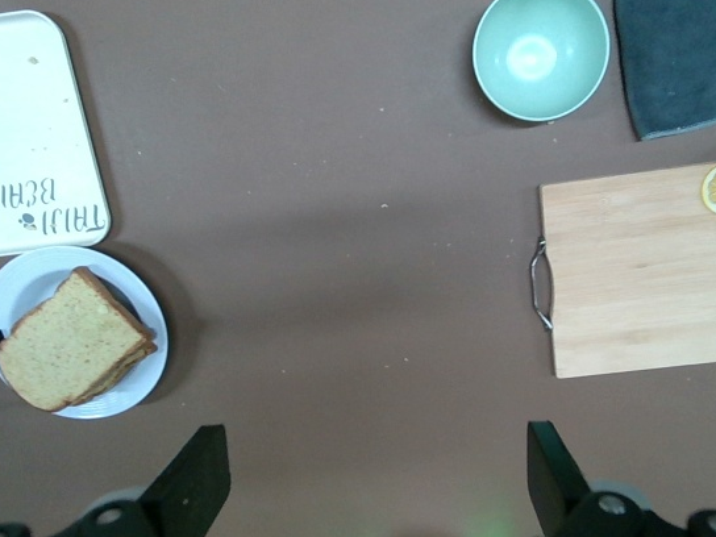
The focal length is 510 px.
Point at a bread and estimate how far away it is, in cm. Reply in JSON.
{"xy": [65, 354], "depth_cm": 57.8}
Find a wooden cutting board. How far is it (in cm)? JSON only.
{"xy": [656, 275], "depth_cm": 58.5}
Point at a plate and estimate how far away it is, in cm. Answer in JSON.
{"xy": [30, 277], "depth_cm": 60.9}
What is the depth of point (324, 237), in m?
0.61
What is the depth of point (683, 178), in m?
0.56
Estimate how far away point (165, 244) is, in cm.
62.0
